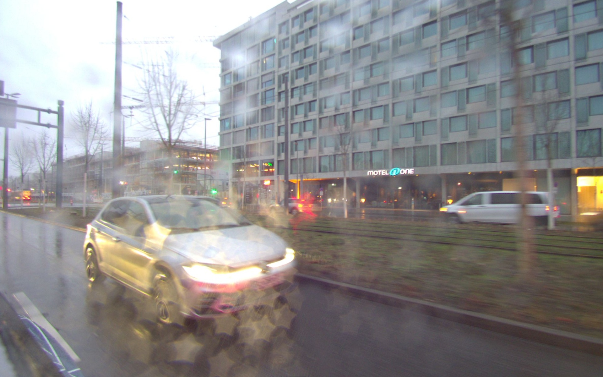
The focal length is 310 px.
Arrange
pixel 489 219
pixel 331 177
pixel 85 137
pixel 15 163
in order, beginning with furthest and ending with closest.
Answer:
pixel 331 177 → pixel 15 163 → pixel 85 137 → pixel 489 219

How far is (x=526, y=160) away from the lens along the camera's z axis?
30115 mm

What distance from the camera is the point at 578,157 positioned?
27594mm

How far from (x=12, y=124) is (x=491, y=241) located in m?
25.8

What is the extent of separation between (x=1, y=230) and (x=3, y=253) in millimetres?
65560

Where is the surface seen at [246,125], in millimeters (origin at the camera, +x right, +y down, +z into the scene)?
(-9901, -11834, 61233)

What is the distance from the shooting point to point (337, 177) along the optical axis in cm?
4432

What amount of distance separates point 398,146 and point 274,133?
21968 millimetres

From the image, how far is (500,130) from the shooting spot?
103 ft

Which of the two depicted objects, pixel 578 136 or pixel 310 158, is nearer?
pixel 578 136

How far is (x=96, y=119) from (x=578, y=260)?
21575 millimetres

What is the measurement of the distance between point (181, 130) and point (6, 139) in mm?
36224

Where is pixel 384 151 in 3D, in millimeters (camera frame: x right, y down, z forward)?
(11139, -4466, 39929)

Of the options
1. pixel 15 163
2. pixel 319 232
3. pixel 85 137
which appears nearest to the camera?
pixel 319 232

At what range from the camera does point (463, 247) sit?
7799mm

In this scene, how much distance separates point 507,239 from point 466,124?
93.8 ft

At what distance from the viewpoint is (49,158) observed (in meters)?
24.4

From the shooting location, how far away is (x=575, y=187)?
95.4ft

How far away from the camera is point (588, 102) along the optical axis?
2739cm

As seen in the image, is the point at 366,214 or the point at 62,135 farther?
the point at 366,214

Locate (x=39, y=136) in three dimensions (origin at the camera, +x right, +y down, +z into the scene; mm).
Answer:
(-19517, -3755, 23770)

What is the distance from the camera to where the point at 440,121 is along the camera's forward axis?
35.4 m

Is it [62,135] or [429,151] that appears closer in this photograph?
[62,135]
